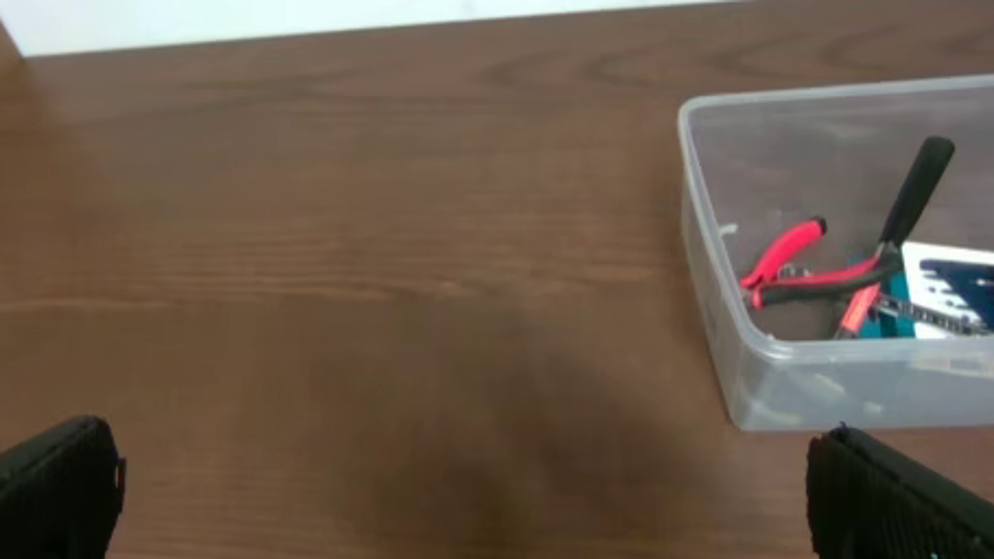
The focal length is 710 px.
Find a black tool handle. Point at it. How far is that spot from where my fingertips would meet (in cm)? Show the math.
Where the fingertips would meet: at (458, 462), depth ≈ 9.5 cm
Black tool handle: at (933, 153), depth ≈ 42.1 cm
Forward = object depth - fingertip depth = 42.1 - 9.5 = 32.6 cm
Right of the fingertips ≈ 28.1 cm
Down from the fingertips ≈ -6.8 cm
Distance = √(forward² + right² + down²) = √(32.6² + 28.1² + (-6.8)²) = 43.6 cm
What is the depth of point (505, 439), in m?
0.396
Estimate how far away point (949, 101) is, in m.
0.426
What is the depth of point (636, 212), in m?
0.508
